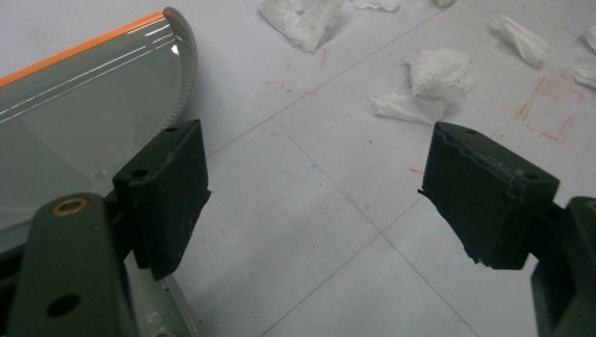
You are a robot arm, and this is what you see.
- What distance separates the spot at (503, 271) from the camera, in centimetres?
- 13.9 cm.
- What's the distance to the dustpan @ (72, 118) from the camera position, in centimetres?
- 19.1 cm.
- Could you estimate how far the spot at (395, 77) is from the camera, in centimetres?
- 19.9 cm.
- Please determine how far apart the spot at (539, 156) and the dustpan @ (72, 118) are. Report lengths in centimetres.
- 27.8 cm.
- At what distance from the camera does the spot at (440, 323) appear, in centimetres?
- 13.0 cm.
